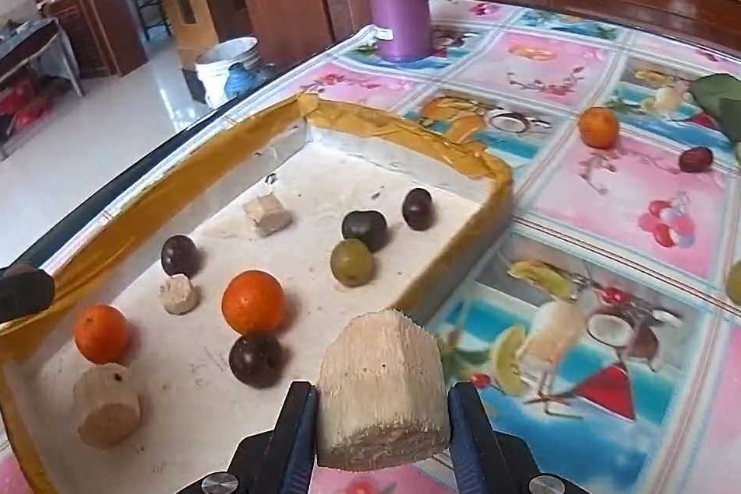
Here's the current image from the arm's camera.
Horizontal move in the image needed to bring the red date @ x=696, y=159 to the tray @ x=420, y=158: left.
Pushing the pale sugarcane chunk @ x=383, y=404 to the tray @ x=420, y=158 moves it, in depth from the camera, farther
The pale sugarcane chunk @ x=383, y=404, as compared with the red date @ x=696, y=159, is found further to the left in the image.
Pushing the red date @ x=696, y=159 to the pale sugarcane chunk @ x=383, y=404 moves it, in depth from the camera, closer
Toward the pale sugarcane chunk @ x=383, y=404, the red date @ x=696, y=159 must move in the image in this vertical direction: down.
